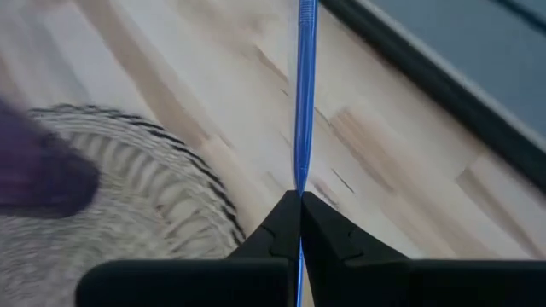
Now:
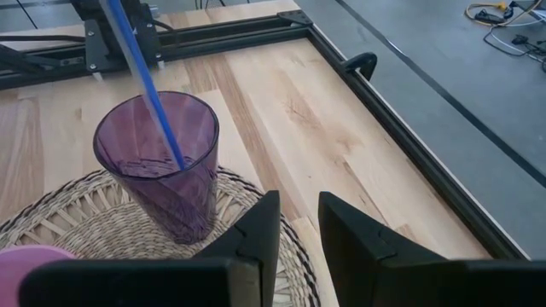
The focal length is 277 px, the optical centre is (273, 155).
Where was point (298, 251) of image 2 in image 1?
[210, 183]
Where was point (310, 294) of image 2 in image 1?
[233, 229]
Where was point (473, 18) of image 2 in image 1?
out of view
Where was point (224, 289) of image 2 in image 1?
on the gripper
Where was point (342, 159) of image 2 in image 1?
[254, 48]
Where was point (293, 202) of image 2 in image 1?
[197, 122]
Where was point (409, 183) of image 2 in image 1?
[343, 54]
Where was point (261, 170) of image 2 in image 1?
[148, 92]
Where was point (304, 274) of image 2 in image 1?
[221, 207]
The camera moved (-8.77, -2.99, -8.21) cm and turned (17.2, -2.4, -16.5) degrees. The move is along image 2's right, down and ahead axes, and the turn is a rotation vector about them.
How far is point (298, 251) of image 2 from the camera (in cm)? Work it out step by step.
In image 1: (210, 183)
Lens distortion: small
Corrected for the turn = (210, 183) rotated by (-17.2, 2.4, 16.5) degrees = (200, 251)
Disparity in x = 200 - 298 = -98 px
Pixels from centre = 200 - 273 = -73 px
Depth = (focal length * move right - pixels from centre * move ahead) / disparity = (277 * (-8.77) - (-73) * (-8.21)) / (-98) = (-2429.29 - 599.33) / (-98) = -3028.62 / (-98) = 30.9 cm
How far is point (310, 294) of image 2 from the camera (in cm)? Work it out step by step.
In image 1: (233, 229)
Lens distortion: small
Corrected for the turn = (233, 229) rotated by (-17.2, 2.4, 16.5) degrees = (206, 311)
Disparity in x = 206 - 310 = -104 px
Pixels from centre = 206 - 273 = -67 px
Depth = (focal length * move right - pixels from centre * move ahead) / disparity = (277 * (-8.77) - (-67) * (-8.21)) / (-104) = (-2429.29 - 550.07) / (-104) = -2979.36 / (-104) = 28.6 cm
